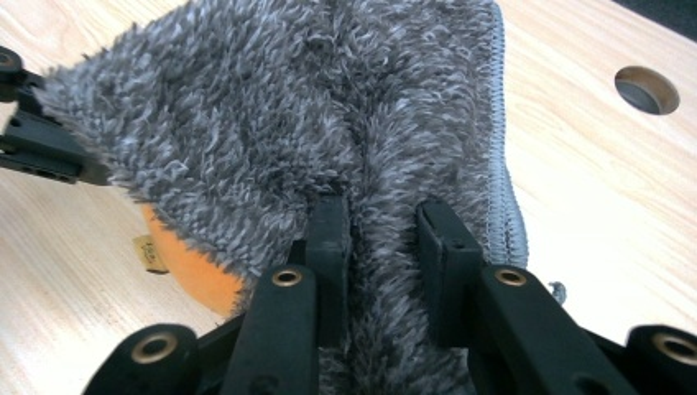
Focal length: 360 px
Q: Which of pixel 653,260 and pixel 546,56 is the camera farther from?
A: pixel 546,56
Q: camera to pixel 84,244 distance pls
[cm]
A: 20.4
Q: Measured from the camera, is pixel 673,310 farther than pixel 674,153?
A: no
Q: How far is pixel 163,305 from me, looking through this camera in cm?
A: 19.3
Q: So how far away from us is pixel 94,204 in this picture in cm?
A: 21.4
